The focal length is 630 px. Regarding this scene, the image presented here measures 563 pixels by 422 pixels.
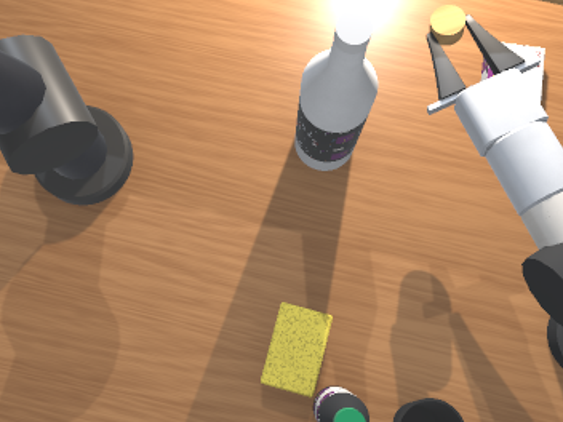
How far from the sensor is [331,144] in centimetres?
69.7

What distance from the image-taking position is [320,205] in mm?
795

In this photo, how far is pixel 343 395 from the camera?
0.639 metres

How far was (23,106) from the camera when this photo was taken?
21.82 inches

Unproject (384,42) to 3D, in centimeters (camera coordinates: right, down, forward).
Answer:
(13.5, -22.2, 84.0)

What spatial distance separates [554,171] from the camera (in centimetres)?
57.2

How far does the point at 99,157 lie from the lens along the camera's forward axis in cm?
74.7

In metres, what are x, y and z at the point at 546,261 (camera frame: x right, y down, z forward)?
(0.227, 0.043, 0.550)

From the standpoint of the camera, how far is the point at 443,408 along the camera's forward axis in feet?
2.269

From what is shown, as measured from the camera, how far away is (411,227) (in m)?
0.791

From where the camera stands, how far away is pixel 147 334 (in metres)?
0.760
